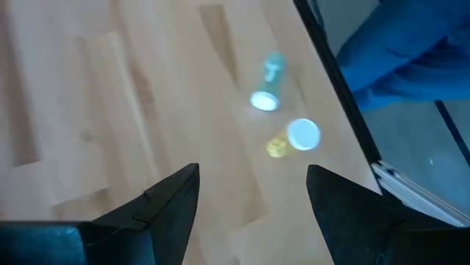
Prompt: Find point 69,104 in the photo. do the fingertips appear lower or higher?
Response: The fingertips are lower in the photo.

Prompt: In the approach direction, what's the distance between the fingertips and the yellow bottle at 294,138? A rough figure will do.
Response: That'd be 127 mm.

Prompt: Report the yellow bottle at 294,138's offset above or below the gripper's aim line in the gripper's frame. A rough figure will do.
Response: The gripper should go 30 mm down.

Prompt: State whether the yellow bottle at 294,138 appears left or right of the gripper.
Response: Right, judging by the image.

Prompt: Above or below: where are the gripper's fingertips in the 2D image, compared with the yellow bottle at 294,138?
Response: The gripper's fingertips appear below the yellow bottle at 294,138 in the 2D image.

